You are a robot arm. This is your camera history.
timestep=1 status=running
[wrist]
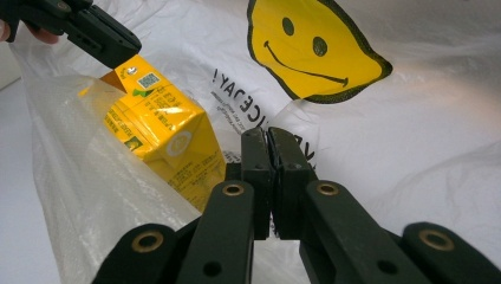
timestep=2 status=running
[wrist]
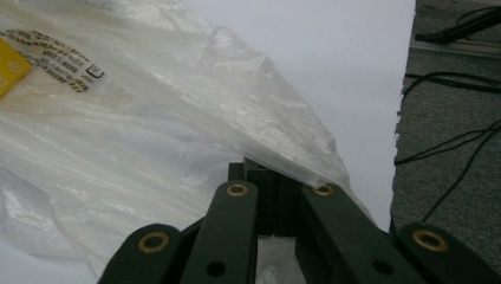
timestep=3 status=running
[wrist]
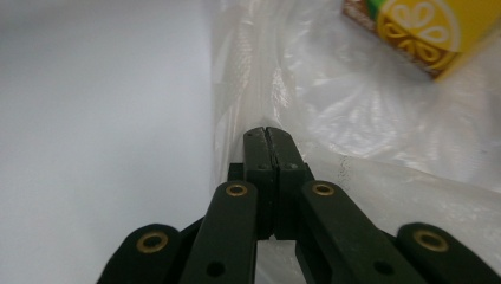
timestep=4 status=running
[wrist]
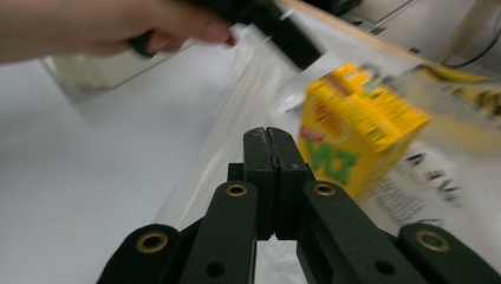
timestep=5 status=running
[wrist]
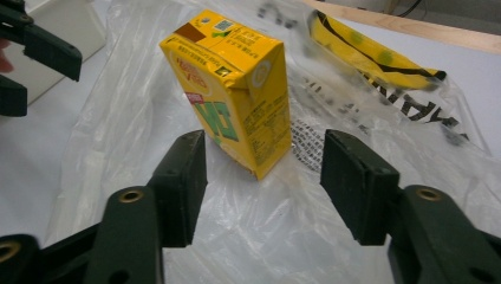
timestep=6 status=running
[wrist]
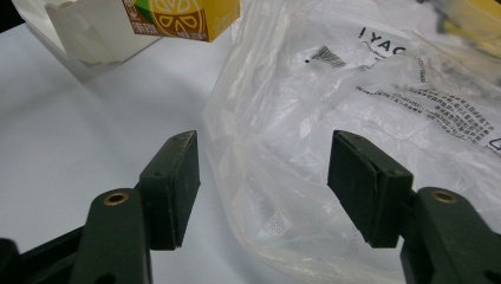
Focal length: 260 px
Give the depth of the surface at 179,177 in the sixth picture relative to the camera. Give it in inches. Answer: 2.9 inches
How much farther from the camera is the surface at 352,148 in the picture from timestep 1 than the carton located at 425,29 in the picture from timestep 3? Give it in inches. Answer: 4.5 inches
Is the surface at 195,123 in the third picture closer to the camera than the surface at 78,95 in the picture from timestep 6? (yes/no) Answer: yes
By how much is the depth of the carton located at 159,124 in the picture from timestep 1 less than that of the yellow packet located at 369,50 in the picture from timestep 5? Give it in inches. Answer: 2.8 inches
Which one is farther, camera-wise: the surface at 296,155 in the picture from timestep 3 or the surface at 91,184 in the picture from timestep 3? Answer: the surface at 91,184 in the picture from timestep 3
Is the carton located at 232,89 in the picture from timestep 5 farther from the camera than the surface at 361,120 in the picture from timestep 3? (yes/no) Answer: yes
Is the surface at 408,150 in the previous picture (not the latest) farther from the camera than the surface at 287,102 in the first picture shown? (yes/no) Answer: no
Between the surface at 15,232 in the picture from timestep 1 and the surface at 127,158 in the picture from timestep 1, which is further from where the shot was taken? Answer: the surface at 15,232 in the picture from timestep 1
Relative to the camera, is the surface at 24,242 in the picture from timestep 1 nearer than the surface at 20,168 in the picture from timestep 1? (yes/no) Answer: yes
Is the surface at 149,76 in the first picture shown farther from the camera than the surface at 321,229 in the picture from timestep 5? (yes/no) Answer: no
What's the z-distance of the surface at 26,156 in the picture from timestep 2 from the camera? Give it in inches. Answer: 5.1 inches
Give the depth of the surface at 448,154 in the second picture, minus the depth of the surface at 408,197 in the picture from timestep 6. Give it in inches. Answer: 30.6 inches
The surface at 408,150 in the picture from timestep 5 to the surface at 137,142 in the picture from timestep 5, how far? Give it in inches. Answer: 9.4 inches
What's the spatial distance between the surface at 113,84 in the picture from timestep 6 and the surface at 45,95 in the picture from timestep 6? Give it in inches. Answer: 3.7 inches
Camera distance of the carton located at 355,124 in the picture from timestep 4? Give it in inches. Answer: 5.8 inches
